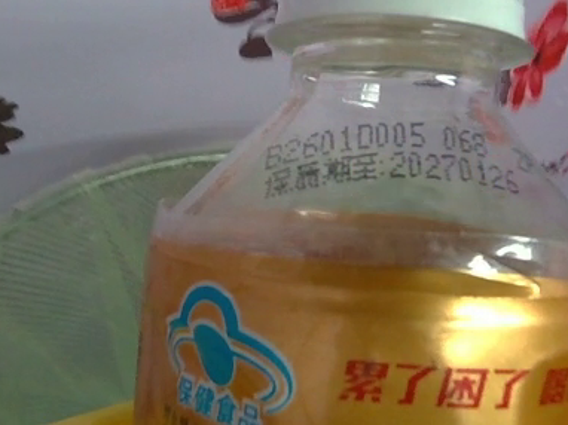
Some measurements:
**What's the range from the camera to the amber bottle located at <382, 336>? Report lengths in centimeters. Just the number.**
5

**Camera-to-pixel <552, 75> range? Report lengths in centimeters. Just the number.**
55

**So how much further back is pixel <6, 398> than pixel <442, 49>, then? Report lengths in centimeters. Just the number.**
19

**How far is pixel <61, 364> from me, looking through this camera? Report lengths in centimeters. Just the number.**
29

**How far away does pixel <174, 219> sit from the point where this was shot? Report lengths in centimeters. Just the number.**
7

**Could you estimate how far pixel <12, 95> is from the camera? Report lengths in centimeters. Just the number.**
38

